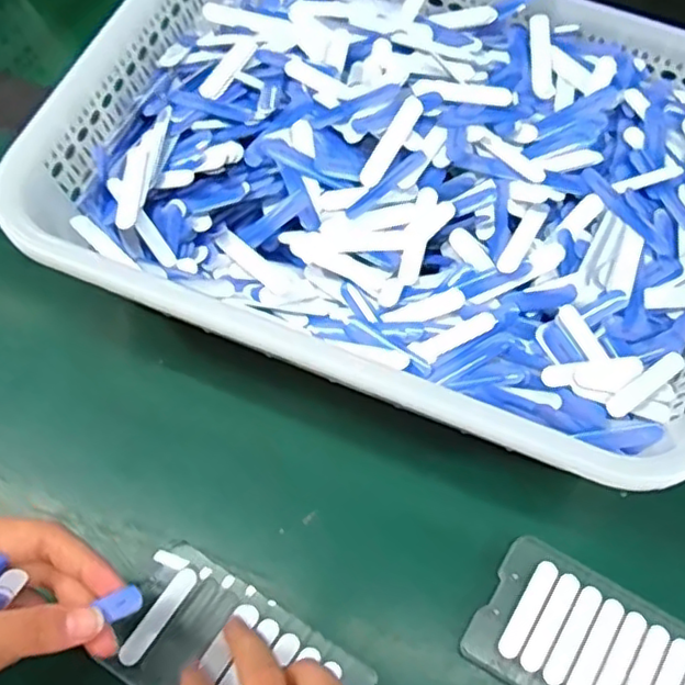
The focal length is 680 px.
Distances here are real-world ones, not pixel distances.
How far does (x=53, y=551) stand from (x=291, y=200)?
0.20m

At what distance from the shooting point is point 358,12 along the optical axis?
0.44 meters

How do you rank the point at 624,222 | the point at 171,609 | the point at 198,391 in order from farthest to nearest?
the point at 198,391 > the point at 624,222 > the point at 171,609

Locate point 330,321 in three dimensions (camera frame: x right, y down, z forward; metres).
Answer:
(-0.005, -0.009, 0.366)

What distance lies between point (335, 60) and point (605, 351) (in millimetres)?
222

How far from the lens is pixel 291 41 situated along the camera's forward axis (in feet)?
1.40

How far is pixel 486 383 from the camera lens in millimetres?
331

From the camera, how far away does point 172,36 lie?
42.9 centimetres

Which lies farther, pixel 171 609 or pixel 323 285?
pixel 323 285

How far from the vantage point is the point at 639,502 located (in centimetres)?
35.3

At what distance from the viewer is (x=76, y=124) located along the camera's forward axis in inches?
14.92

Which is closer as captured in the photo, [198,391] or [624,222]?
[624,222]

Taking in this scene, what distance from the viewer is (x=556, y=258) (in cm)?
34.2

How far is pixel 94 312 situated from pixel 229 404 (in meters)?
0.10

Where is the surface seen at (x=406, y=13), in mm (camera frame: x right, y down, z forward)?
(38, -187, 426)

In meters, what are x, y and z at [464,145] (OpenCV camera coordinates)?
(0.064, -0.099, 0.370)

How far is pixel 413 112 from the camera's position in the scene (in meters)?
0.38

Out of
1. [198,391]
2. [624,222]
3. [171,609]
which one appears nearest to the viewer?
[171,609]

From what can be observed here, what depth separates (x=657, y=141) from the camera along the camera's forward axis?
37.3cm

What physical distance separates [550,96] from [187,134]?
0.20m

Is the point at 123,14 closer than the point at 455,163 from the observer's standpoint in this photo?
No

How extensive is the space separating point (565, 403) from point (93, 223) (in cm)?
25.7

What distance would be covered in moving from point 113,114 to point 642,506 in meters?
0.36
